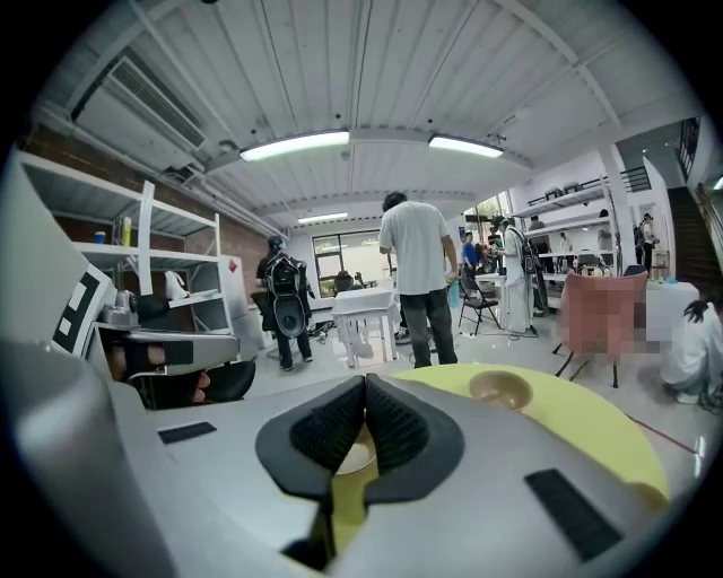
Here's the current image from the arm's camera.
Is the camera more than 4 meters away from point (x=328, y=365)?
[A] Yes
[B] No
[B] No
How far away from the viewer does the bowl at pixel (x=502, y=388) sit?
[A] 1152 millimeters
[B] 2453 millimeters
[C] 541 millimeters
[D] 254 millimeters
[D] 254 millimeters
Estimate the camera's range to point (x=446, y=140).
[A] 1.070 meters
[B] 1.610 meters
[B] 1.610 meters
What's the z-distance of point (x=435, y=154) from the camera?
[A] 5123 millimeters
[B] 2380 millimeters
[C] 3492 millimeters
[B] 2380 millimeters
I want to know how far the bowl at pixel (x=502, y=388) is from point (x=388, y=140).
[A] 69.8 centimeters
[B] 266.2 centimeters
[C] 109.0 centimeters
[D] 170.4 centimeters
[B] 266.2 centimeters
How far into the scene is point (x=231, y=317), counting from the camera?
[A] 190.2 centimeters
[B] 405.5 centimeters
[A] 190.2 centimeters
